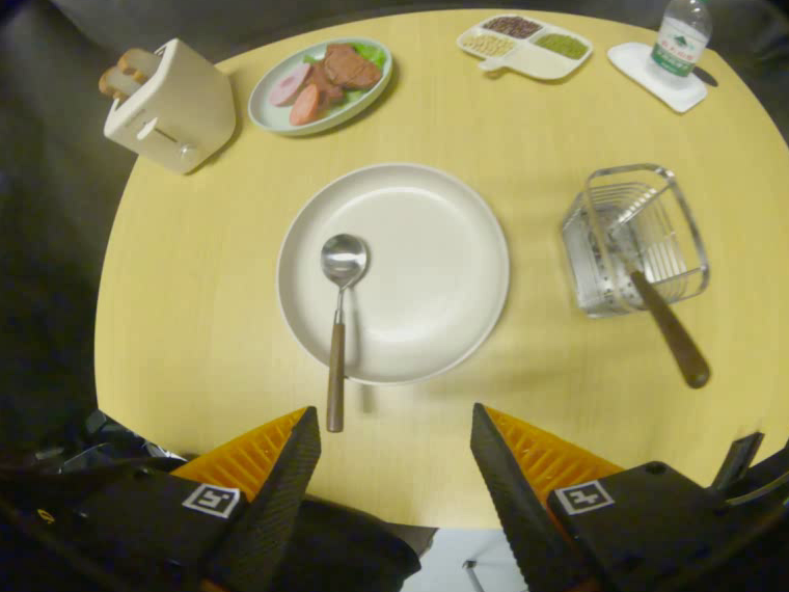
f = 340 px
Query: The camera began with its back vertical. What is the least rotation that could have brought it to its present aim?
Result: 73°
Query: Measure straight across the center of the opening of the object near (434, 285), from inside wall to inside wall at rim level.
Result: 20.0 cm
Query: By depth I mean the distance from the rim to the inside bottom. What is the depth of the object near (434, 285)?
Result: 2.3 cm
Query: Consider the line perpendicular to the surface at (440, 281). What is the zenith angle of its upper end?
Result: 3°
